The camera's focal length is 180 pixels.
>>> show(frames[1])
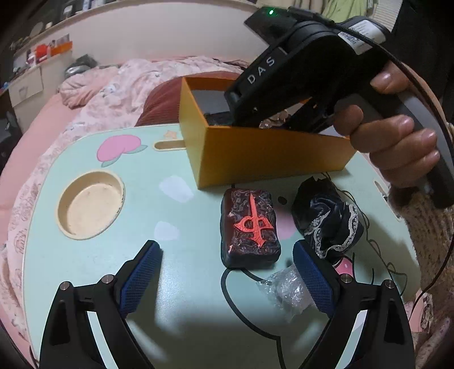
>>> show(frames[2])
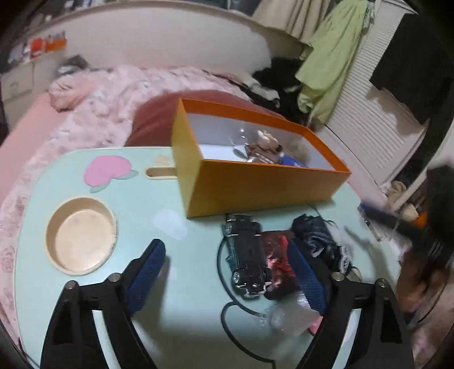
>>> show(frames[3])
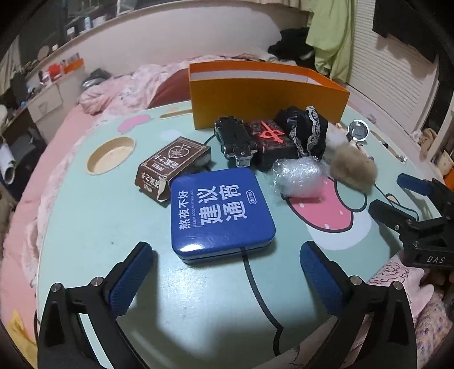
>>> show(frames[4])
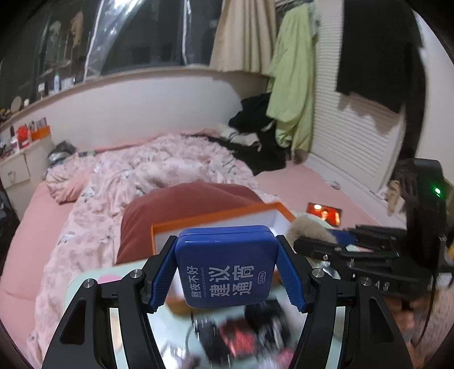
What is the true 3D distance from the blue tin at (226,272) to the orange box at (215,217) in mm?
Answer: 188 millimetres
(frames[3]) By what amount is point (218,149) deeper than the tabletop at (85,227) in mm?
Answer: 60 millimetres
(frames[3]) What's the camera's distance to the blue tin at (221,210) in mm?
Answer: 110 millimetres
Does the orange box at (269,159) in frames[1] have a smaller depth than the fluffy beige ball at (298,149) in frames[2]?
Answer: yes
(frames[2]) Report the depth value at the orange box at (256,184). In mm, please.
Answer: 159 millimetres
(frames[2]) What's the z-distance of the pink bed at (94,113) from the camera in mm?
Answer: 391 millimetres
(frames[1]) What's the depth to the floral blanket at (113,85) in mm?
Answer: 436 millimetres
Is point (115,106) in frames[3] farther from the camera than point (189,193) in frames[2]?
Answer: yes
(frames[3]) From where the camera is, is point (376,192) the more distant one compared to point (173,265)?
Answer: yes
